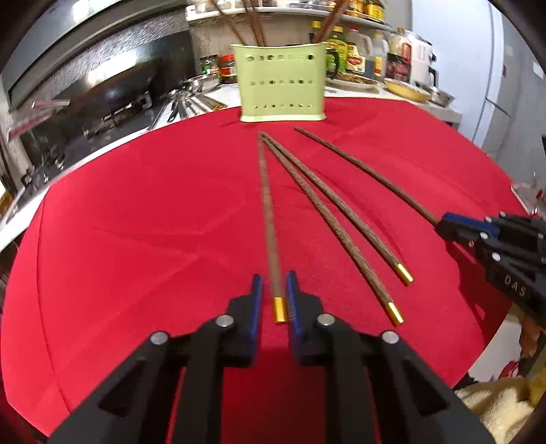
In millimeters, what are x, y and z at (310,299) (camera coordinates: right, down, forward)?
(18, 32, 93)

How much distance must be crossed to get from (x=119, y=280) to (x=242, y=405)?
131 millimetres

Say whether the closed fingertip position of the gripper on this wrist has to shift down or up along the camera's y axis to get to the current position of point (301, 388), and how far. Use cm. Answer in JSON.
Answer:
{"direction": "down", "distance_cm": 5.0}

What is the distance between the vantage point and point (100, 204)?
202 millimetres

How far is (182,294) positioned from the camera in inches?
5.05

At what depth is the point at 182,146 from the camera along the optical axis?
268 mm

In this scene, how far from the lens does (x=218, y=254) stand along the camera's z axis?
0.486 feet

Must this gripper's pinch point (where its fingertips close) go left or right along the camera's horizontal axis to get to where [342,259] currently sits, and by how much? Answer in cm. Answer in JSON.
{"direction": "right", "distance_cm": 4.9}

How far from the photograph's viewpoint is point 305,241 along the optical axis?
0.151 meters

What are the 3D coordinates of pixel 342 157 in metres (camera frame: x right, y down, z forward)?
(0.080, -0.083, 0.222)

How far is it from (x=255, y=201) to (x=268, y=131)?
15.0 cm

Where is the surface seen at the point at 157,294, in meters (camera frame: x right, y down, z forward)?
(-0.081, 0.045, 0.128)

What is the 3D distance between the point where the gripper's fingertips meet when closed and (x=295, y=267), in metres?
0.020

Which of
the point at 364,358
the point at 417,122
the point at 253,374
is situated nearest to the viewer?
the point at 364,358

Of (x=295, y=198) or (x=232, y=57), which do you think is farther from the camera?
(x=232, y=57)

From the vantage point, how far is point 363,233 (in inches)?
5.96

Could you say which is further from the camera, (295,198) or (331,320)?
(295,198)

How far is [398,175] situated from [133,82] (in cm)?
59.3

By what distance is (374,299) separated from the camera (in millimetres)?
119

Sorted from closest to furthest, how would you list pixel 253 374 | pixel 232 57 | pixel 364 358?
pixel 364 358, pixel 253 374, pixel 232 57

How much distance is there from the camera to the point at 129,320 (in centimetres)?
11.4

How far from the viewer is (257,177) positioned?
0.204 m

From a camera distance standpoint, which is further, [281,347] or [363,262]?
[363,262]

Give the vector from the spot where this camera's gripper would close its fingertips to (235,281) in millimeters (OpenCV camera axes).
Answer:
(-24, -1, 3)

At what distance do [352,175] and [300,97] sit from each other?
0.169 metres

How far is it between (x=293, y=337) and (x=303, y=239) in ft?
0.282

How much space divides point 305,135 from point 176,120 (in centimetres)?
29.3
